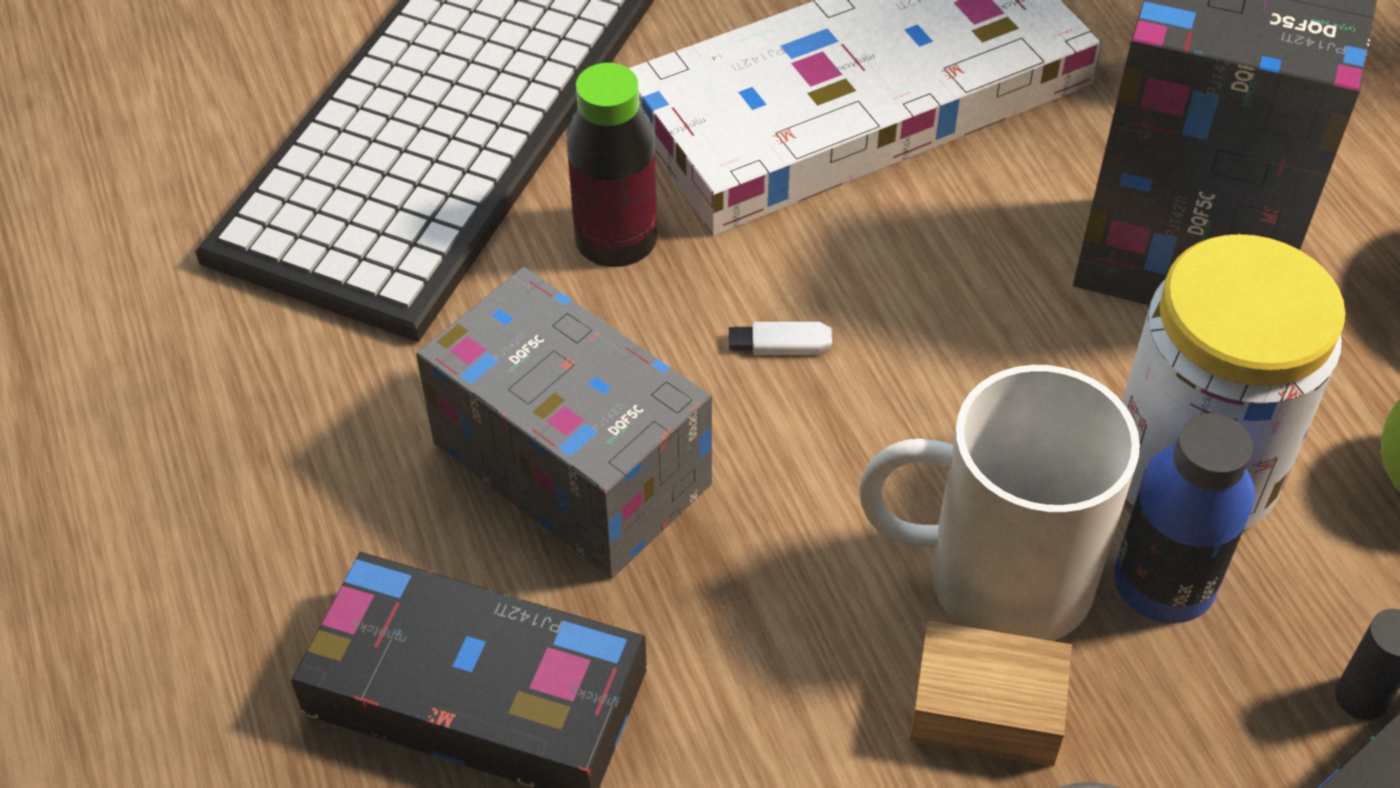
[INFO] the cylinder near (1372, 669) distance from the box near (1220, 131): 0.249 m
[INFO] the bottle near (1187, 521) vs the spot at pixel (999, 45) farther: the spot at pixel (999, 45)
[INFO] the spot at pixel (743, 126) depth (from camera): 0.982 m
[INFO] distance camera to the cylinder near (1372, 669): 0.776 m
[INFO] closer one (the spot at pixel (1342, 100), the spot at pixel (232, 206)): the spot at pixel (1342, 100)
